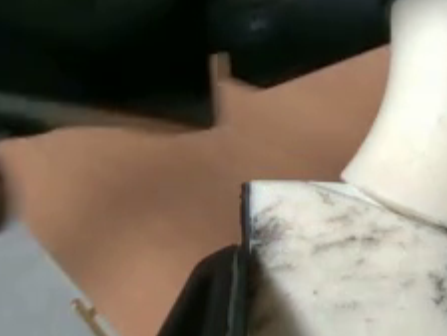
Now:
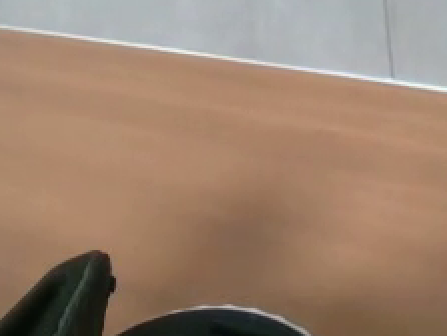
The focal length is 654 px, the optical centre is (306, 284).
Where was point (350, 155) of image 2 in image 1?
out of view
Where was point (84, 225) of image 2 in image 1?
hidden
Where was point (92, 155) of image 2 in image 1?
hidden
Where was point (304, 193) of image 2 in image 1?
out of view
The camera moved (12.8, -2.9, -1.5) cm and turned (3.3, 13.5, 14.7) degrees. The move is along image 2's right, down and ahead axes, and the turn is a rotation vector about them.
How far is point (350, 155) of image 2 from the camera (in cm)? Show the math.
Match in image 1: out of view, so can't triangulate
Depth ≈ 68.1 cm
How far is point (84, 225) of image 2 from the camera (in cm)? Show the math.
Match in image 1: hidden, so can't triangulate
Depth ≈ 69.2 cm
